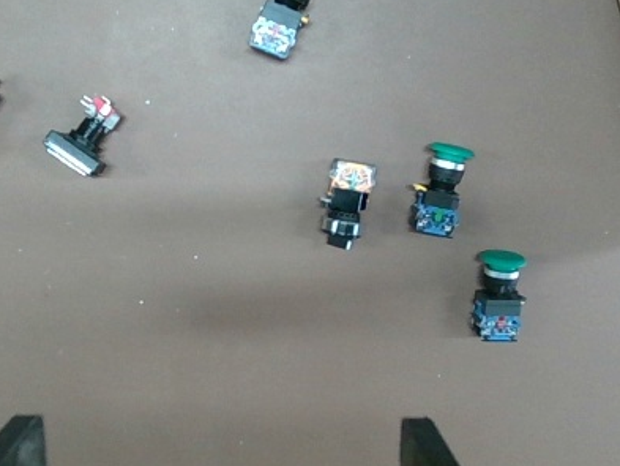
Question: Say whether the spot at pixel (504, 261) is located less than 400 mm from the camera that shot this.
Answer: nope

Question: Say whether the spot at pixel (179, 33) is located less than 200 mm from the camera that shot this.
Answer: nope

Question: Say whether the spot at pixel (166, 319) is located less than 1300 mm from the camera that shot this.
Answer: yep

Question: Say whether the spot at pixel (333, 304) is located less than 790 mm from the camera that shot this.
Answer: yep

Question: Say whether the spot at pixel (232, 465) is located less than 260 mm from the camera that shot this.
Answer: nope

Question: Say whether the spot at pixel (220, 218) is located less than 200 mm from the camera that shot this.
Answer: nope

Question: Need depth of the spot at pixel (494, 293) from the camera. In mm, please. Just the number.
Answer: 557

